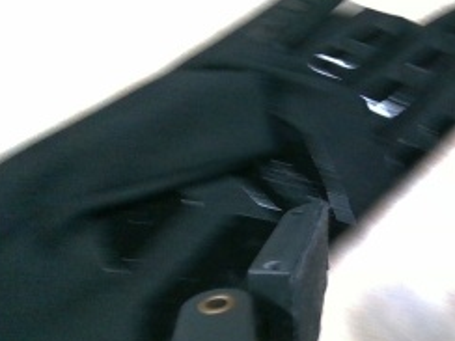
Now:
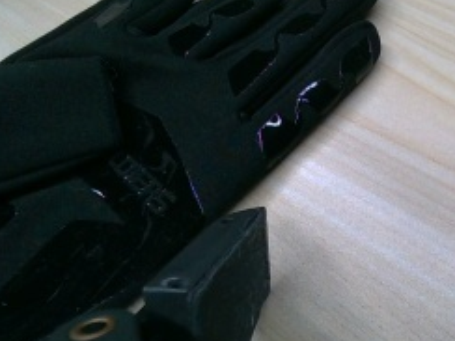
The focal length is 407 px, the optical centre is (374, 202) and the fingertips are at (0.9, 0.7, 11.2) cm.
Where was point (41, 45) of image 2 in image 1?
[208, 56]
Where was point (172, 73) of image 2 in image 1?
[315, 92]
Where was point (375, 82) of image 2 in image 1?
out of view
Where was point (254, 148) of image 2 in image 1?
[381, 166]
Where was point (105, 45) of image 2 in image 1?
[258, 60]
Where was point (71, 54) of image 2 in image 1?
[232, 67]
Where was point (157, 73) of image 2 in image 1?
[302, 91]
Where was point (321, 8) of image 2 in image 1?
[442, 43]
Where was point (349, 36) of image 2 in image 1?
out of view
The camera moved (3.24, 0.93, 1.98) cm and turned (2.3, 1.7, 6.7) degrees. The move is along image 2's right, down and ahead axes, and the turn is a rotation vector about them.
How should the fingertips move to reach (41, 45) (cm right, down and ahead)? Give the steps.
Match in image 1: (208, 56)
Lens distortion: small
Without the rotation = (208, 56) rotated by (-2.3, -1.7, -6.7) degrees = (181, 93)
Parallax in x = 181 - 41 = 140 px
Pixels from centre = 181 - 374 = -193 px
Depth = (focal length * move right - pixels from centre * move ahead) / parallax = (407 * 3.24 - (-193) * 1.98) / 140 = (1318.68 - (-382.14)) / 140 = 1700.82 / 140 = 12.1 cm
Right of the camera = (x - centre x) * depth / focal length = (41 - 374) * 12.1 / 407 = -9.9 cm
Down from the camera = (y - centre y) * depth / focal length = (45 - 202) * 12.1 / 407 = -4.7 cm
From the fingertips = (right, down, depth) - fingertips = (-9.9, -4.7, 12.1) - (0.9, 0.7, 11.2) = (-10.8, -5.4, 0.9) cm
Between the fingers? no
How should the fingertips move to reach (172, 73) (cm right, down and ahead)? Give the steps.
Match in image 1: (315, 92)
Lens distortion: small
Without the rotation = (315, 92) rotated by (-2.3, -1.7, -6.7) degrees = (292, 117)
Parallax in x = 292 - 172 = 120 px
Pixels from centre = 292 - 374 = -82 px
Depth = (focal length * move right - pixels from centre * move ahead) / parallax = (407 * 3.24 - (-82) * 1.98) / 120 = (1318.68 - (-162.36)) / 120 = 1481.04 / 120 = 12.3 cm
Right of the camera = (x - centre x) * depth / focal length = (172 - 374) * 12.3 / 407 = -6.1 cm
Down from the camera = (y - centre y) * depth / focal length = (73 - 202) * 12.3 / 407 = -3.9 cm
From the fingertips = (right, down, depth) - fingertips = (-6.1, -3.9, 12.3) - (0.9, 0.7, 11.2) = (-7.0, -4.6, 1.1) cm
Between the fingers? no
